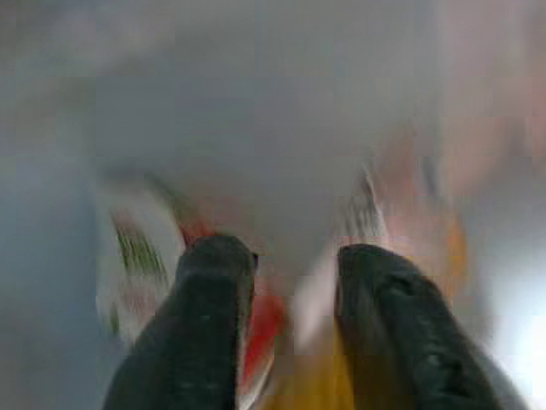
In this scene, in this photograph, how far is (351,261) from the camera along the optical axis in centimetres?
8.9

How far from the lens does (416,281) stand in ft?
0.25

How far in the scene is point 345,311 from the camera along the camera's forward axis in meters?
0.09

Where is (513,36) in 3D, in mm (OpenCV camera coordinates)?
(113, -79, 240)

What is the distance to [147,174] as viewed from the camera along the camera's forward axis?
8.98 inches

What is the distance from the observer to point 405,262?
83 millimetres

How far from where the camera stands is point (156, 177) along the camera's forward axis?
0.23 metres

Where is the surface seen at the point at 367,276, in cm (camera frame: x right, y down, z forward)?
(1.5, 1.1, 8.0)

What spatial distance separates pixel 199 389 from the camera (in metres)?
0.06

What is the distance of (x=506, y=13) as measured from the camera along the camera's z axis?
0.23m

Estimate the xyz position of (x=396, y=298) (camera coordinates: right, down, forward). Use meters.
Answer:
(0.018, 0.014, 0.072)

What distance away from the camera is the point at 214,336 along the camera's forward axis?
0.06m
